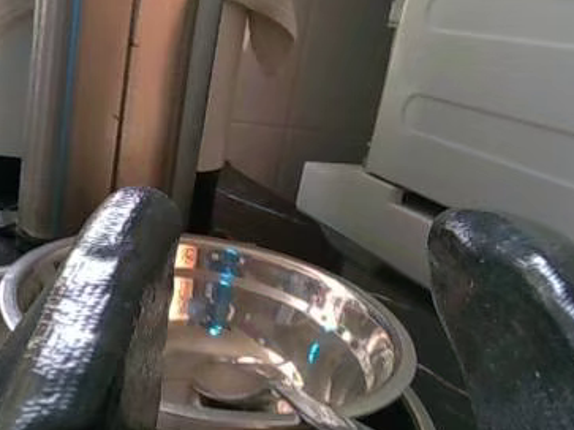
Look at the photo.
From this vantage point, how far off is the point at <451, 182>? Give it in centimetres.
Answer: 50.6 centimetres
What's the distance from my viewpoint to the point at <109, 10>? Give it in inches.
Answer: 13.8 inches
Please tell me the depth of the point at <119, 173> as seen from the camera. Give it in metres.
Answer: 0.377 metres
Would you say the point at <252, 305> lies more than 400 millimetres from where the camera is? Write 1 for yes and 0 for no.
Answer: 0
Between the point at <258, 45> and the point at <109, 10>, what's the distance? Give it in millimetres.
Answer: 204 millimetres
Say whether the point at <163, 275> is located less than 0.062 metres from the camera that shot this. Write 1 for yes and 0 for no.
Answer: 0
